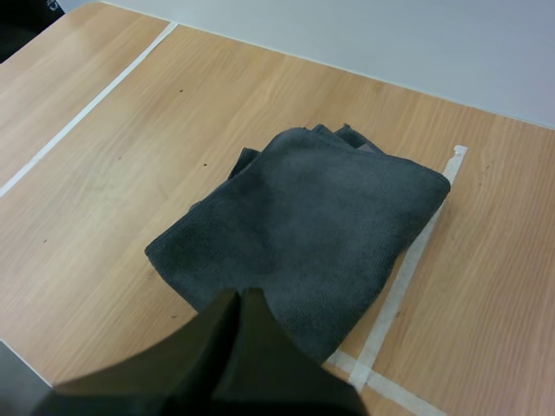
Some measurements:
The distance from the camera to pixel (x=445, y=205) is 0.316 m.
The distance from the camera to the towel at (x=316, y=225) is 0.295 m.
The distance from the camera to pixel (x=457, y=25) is 0.307 m.
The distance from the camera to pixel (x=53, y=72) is 0.498 m.
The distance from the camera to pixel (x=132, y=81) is 0.463 m.
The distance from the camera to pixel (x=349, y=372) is 0.261 m.
